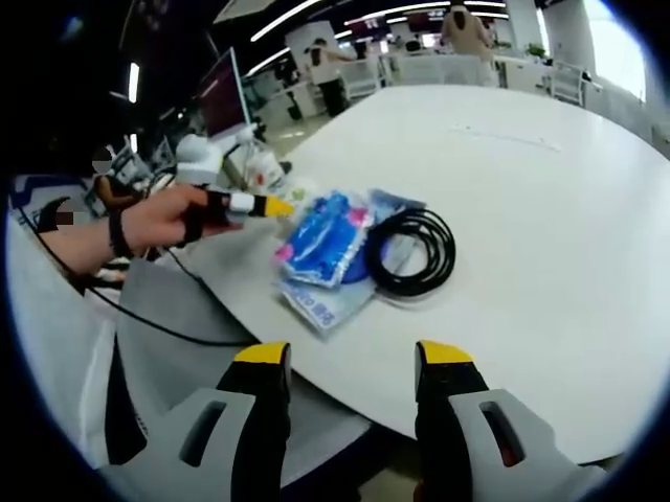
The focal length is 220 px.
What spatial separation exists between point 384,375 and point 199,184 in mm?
313

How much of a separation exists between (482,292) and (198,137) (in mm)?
399

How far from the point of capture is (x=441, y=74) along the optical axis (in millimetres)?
1946

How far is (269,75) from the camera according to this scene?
3.315m

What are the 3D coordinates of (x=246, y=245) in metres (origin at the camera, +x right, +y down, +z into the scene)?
(-0.189, 0.000, 0.396)

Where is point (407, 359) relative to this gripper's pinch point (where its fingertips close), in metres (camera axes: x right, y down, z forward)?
(0.048, 0.054, 0.060)

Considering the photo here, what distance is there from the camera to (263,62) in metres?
3.112

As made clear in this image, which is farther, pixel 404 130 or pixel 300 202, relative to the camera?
pixel 404 130

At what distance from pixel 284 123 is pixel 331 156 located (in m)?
4.289

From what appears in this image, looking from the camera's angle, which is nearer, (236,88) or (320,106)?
(236,88)

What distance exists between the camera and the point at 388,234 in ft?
0.932

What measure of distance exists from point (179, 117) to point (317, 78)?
3.073 metres

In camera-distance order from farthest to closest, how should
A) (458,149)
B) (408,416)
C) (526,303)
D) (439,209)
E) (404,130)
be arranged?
(404,130)
(458,149)
(439,209)
(526,303)
(408,416)

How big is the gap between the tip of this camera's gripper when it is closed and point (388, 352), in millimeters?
93

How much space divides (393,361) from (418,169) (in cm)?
32.3

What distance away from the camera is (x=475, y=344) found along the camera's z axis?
171mm

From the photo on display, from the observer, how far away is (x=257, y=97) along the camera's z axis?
3698mm

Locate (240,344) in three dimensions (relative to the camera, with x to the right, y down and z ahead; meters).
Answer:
(-0.147, 0.139, 0.264)

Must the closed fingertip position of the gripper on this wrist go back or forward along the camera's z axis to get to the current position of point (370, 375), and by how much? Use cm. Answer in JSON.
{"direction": "forward", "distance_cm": 6.1}

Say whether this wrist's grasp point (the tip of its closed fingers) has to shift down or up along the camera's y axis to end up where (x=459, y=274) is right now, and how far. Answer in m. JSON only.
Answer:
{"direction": "up", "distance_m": 0.022}

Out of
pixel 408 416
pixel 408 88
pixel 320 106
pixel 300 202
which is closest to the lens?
pixel 408 416

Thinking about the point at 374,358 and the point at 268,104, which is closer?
the point at 374,358

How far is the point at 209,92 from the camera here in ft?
1.568

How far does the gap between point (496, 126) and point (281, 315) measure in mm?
629

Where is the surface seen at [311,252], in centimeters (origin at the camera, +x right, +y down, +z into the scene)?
(-4.2, 0.9, 27.0)

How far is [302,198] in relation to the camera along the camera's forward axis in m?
0.354

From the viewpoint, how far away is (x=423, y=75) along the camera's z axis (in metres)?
2.069
